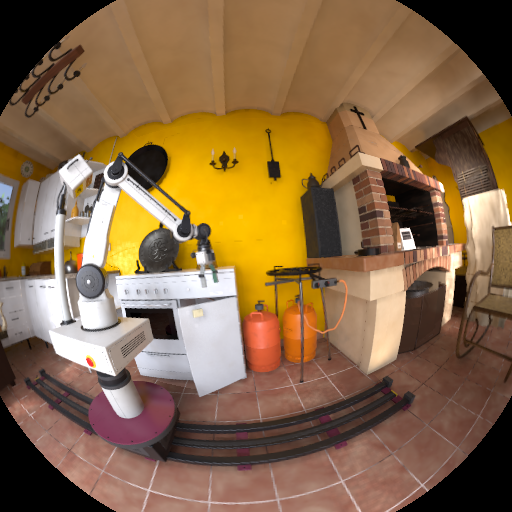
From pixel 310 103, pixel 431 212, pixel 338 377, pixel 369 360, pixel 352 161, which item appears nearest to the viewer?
pixel 369 360

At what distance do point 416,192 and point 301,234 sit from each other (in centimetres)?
163.1

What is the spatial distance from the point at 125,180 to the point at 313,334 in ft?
5.09

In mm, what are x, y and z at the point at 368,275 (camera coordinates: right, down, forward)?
(642, 111, 858)

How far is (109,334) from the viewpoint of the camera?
401 millimetres

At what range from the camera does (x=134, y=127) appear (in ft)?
4.68

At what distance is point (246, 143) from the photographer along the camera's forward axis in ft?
5.22

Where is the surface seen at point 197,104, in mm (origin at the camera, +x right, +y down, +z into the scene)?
(-668, -1730, 1401)

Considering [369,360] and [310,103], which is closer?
[369,360]

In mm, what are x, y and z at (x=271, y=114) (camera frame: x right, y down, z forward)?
(186, -1697, 1626)

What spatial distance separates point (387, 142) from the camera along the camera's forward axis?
132.0cm

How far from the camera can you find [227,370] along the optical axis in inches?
39.24

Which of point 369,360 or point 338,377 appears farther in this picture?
point 338,377

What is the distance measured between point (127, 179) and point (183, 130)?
1507mm

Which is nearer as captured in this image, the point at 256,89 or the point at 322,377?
the point at 322,377

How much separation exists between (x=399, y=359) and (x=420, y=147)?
2884mm

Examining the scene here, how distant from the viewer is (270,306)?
1.58 m

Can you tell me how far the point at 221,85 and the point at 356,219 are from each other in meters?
1.78

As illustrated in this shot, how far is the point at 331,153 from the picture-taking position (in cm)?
166.3

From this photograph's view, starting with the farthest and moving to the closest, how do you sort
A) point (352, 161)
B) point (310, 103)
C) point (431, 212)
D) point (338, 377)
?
point (310, 103), point (431, 212), point (352, 161), point (338, 377)

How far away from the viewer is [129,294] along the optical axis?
3.327 ft

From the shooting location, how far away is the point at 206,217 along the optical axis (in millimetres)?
1539

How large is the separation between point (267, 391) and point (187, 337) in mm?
653
